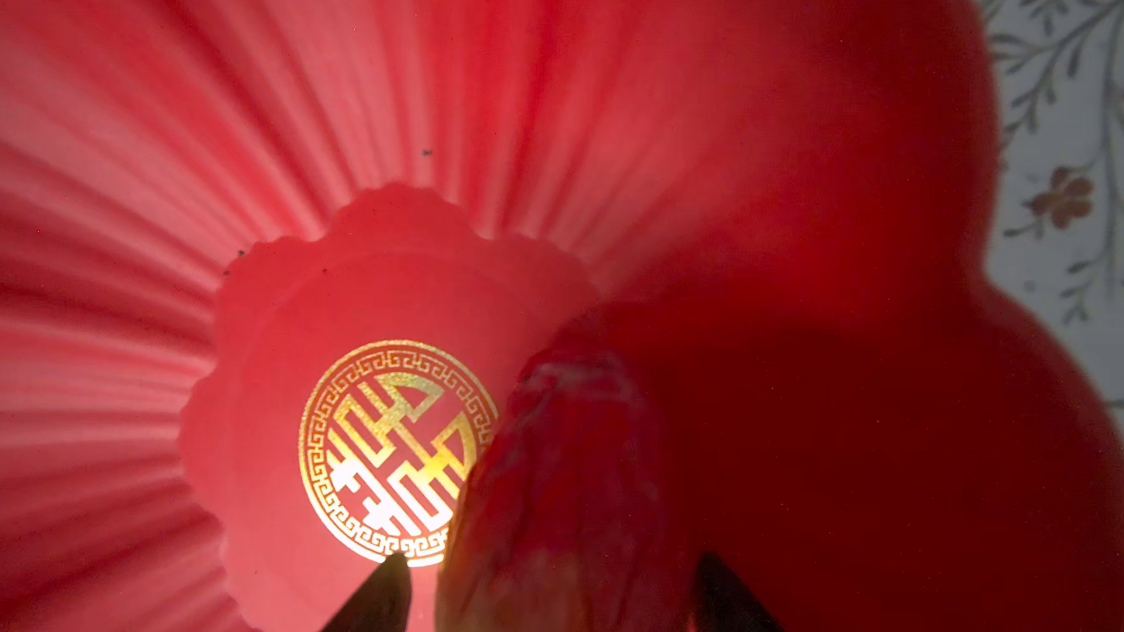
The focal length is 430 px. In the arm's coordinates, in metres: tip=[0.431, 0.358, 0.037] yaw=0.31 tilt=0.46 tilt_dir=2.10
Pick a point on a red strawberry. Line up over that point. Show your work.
Red strawberry: pixel (560, 489)
Where the gripper would land: (549, 577)
Offset right in the image: about 0.004 m
Offset up in the image: about 0.025 m
Image right, in the arm's axes = (cos(yaw), sin(yaw)) = (cos(0.31), sin(0.31)) = (0.952, 0.305)
Image up, in the arm's axes = (-sin(yaw), cos(yaw)) = (-0.305, 0.952)
Move = offset right * image right + offset up * image up = 0.004 * (0.952, 0.305) + 0.025 * (-0.305, 0.952) = (-0.004, 0.025) m
New position = tip + move = (0.431, 0.358) + (-0.004, 0.025) = (0.427, 0.383) m
Distance to move = sqrt((-0.004)^2 + 0.025^2) = 0.025 m
Already lined up (within 0.02 m)? 0.025 >= 0.02, so no
